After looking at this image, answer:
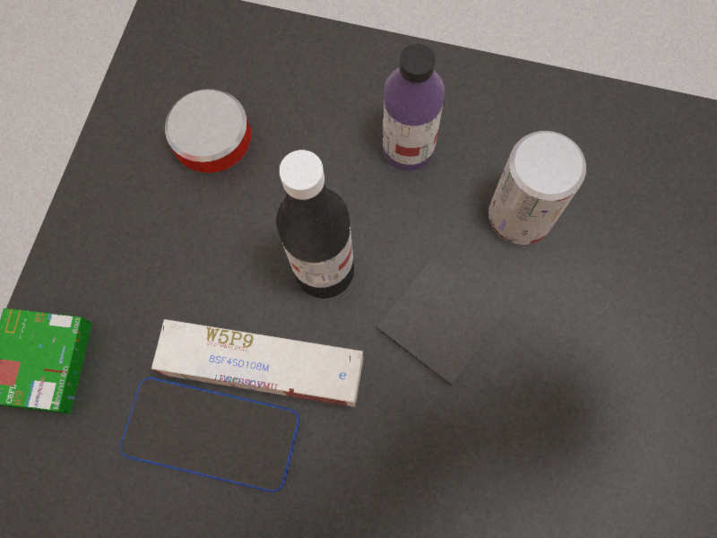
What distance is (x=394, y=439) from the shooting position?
25.37 inches

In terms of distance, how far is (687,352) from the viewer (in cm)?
66.2

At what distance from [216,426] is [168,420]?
1.82 inches

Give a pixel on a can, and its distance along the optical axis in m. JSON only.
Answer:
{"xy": [536, 186], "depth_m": 0.586}

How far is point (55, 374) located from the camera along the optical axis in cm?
64.2

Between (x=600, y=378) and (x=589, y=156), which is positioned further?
(x=589, y=156)

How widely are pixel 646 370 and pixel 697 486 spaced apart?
0.362 feet

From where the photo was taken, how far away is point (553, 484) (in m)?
0.63

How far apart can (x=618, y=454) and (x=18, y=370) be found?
0.56 meters

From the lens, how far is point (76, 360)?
0.66 metres

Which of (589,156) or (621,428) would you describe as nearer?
(621,428)

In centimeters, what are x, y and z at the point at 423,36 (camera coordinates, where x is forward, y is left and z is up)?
(170.3, -16.0, 57.4)

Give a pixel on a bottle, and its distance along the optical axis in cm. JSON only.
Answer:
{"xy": [412, 109], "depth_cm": 61.5}

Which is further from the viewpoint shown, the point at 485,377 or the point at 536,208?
the point at 485,377

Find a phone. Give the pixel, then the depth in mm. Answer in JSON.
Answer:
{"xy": [211, 434], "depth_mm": 642}

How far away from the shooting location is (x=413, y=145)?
2.206 ft

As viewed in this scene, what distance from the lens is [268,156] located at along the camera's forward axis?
28.94 inches

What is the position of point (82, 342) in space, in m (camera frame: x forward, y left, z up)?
(0.665, 0.267, -0.070)

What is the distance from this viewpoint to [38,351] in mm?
649

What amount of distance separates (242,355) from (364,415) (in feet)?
0.42

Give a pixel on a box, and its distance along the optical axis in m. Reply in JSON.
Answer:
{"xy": [41, 359], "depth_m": 0.647}
